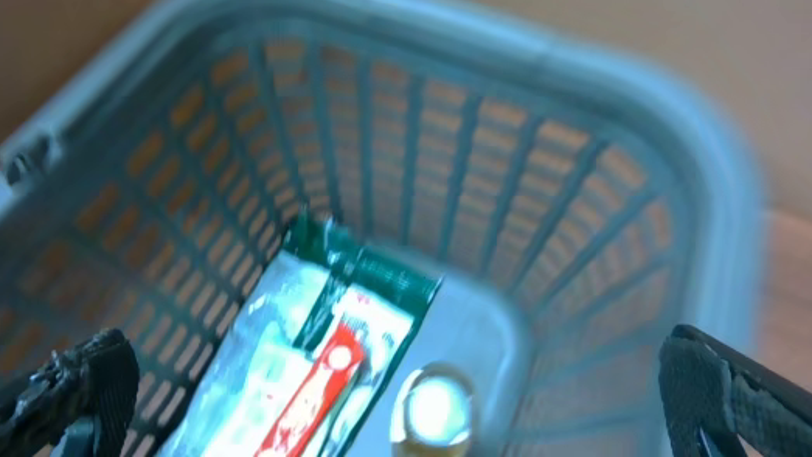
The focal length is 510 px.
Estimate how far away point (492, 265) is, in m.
0.400
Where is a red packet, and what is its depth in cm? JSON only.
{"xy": [337, 364], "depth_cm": 36.6}
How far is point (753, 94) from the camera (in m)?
0.427
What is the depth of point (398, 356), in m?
0.401
